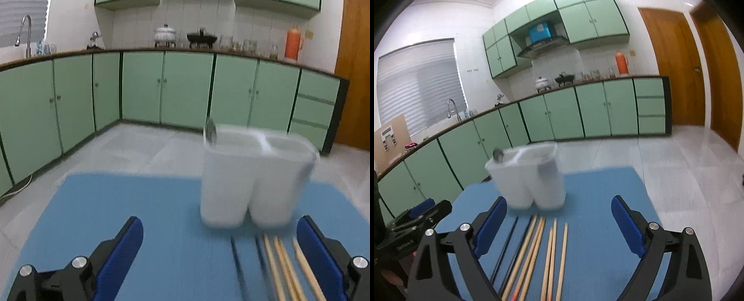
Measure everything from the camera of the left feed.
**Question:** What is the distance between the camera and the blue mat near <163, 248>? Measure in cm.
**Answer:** Approx. 25.2 centimeters.

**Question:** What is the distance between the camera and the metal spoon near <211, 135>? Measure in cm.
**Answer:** Approx. 27.0 centimeters.

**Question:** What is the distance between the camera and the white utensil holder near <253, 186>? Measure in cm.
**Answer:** Approx. 25.9 centimeters.

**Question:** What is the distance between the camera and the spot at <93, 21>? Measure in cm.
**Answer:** Approx. 199.7 centimeters.

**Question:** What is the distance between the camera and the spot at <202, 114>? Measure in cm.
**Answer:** Approx. 194.9 centimeters.

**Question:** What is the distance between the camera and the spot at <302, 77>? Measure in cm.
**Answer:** Approx. 151.4 centimeters.

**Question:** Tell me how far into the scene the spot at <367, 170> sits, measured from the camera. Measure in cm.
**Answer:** Approx. 152.4 centimeters.

